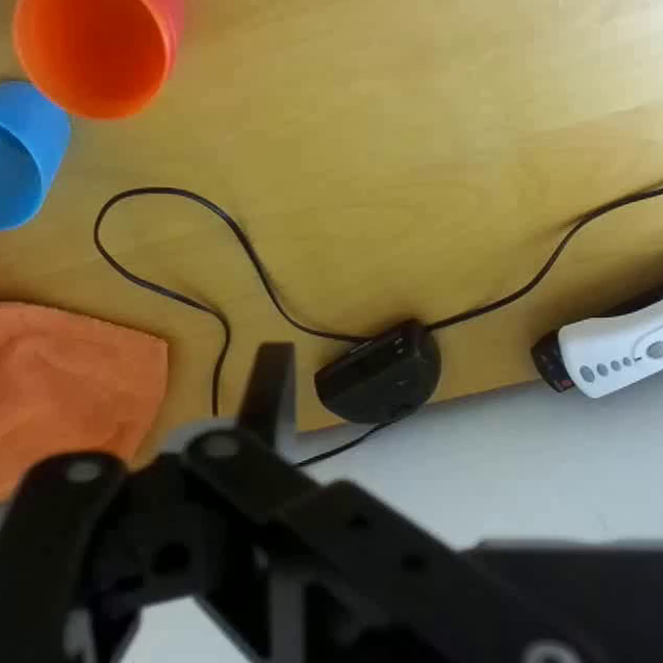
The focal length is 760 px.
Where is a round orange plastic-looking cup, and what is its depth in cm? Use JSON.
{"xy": [98, 5], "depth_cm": 45.0}
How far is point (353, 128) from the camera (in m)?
0.516
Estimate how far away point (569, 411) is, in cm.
61.0
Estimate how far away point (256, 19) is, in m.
0.475
